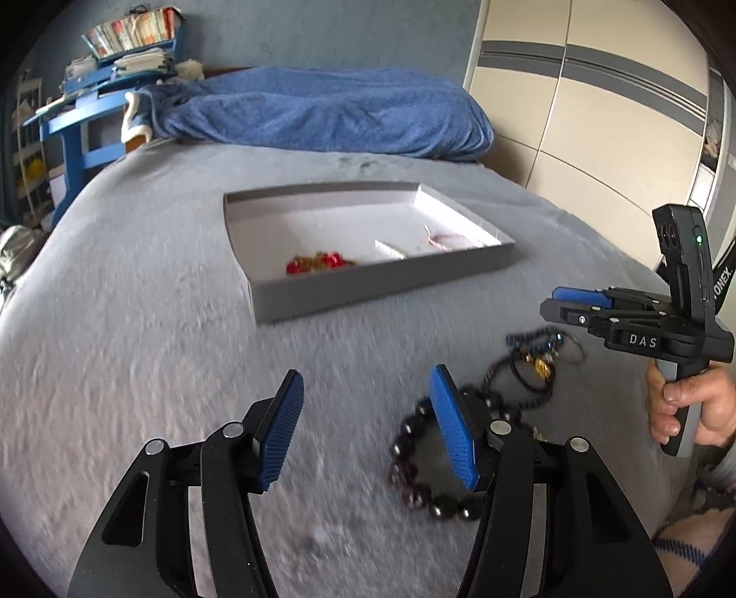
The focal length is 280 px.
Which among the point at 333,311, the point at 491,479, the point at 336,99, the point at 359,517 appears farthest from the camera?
the point at 336,99

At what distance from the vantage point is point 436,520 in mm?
104

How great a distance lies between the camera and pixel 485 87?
4.666 ft

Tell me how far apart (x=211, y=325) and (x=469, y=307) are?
212mm

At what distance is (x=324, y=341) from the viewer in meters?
0.19

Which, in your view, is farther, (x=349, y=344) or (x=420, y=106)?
(x=420, y=106)

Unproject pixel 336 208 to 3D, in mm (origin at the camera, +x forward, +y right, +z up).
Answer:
(363, -42, 128)

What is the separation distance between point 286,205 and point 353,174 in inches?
10.05

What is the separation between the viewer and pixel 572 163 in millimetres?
1050

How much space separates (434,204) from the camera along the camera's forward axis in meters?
0.40

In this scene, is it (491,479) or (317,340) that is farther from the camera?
(317,340)

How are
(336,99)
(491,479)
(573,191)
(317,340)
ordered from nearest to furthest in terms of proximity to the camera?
1. (491,479)
2. (317,340)
3. (336,99)
4. (573,191)

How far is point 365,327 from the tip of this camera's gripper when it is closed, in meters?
0.07

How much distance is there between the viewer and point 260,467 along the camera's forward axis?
64mm

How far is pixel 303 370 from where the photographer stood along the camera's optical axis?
0.543ft

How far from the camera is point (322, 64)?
121.8 centimetres

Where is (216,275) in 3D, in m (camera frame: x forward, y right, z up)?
(0.220, -0.131, 0.025)

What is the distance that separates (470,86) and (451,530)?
236.1 centimetres

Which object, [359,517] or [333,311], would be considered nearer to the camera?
[359,517]

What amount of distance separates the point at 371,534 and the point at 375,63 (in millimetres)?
2020

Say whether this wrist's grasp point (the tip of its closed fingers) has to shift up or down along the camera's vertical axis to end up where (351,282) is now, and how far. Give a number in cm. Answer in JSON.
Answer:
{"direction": "up", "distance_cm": 5.0}

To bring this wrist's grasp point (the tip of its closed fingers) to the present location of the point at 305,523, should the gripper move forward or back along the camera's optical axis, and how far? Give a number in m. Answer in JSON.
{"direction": "back", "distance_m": 0.034}

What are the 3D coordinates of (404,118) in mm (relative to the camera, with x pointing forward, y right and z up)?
(873, 132, 677)

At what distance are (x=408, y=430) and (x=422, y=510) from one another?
45mm

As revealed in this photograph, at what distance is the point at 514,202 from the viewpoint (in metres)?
0.66

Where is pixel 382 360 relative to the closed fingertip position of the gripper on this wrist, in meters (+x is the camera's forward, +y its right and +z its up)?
(0.052, 0.010, -0.002)

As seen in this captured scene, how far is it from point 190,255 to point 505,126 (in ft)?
6.24
